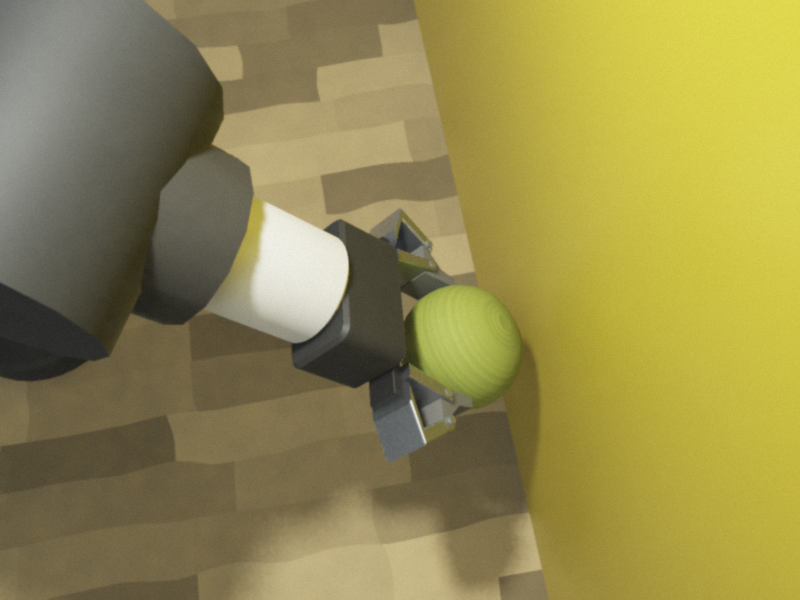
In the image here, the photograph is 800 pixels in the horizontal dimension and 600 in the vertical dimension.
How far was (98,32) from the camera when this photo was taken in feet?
0.867

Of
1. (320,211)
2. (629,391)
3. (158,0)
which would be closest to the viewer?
(629,391)

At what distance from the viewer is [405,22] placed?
2.470 ft

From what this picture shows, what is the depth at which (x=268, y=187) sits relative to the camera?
683 millimetres

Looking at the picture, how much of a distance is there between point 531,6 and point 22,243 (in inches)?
9.48

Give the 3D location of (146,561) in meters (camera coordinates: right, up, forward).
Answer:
(-0.185, -0.191, 0.562)

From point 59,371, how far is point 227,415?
138 mm

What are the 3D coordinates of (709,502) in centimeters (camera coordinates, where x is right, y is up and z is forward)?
(9.7, -6.4, 24.2)

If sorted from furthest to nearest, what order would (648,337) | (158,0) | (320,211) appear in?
(158,0), (320,211), (648,337)

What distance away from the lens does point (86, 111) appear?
0.257m

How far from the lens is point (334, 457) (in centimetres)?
58.9

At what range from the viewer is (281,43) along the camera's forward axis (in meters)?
0.745

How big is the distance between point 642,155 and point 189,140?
0.547 ft

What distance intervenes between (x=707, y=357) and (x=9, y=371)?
533 millimetres

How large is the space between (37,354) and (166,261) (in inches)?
13.96

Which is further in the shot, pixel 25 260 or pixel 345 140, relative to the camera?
pixel 345 140

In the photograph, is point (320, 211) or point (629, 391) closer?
point (629, 391)

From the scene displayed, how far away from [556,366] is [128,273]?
0.764 feet

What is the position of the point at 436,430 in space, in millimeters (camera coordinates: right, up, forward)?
(18, -63, 372)

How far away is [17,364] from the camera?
58.5 centimetres

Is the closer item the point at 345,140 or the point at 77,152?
the point at 77,152

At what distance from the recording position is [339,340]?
35.0 cm

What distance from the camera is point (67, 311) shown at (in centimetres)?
25.2
